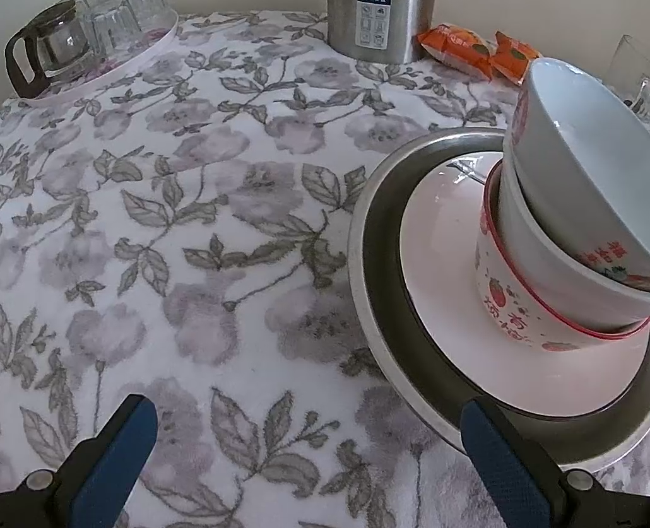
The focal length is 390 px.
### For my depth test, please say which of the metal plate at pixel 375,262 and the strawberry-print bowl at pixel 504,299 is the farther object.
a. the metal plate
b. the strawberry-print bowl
a. the metal plate

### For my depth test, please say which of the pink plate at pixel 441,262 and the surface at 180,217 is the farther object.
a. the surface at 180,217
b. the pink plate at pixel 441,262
a. the surface at 180,217

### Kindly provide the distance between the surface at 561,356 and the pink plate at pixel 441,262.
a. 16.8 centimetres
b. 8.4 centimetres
b. 8.4 centimetres

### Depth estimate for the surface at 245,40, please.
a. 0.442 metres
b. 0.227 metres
a. 0.442 metres

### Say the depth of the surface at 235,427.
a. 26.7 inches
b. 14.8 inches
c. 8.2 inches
c. 8.2 inches

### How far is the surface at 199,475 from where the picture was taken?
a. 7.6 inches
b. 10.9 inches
a. 7.6 inches

